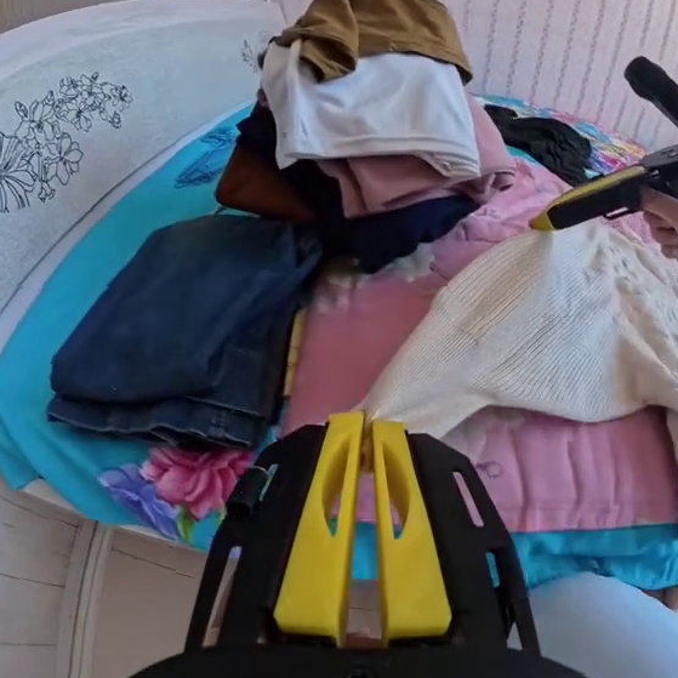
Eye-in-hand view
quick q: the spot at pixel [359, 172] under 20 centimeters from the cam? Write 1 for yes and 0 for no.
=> 0
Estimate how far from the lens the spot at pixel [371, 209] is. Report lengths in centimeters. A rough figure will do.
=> Somewhere near 37 centimeters.
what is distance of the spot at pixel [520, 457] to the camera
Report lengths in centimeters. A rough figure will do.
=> Approximately 29 centimeters.
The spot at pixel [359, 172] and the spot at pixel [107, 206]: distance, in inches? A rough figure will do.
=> About 25 inches, straight-line.
